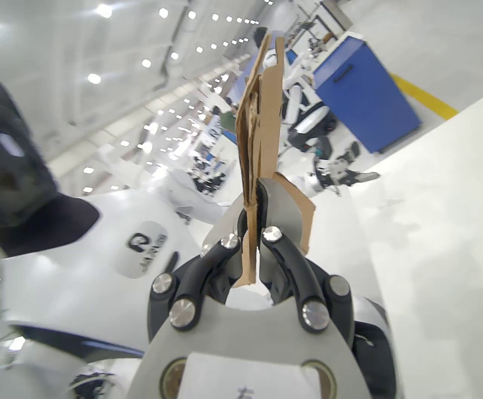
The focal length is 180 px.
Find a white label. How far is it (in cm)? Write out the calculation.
Position in the image: (208, 376)
Edge pixels: (183, 375), (318, 375)
Apparent span = 318 − 183 = 135 px
Real span ≈ 3.6 cm
Distance = focal length × real span ÷ apparent span = 180 × 3.6 ÷ 135 = 4.8 cm
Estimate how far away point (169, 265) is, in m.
0.34
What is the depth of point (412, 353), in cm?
32.7
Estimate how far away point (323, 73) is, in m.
1.35
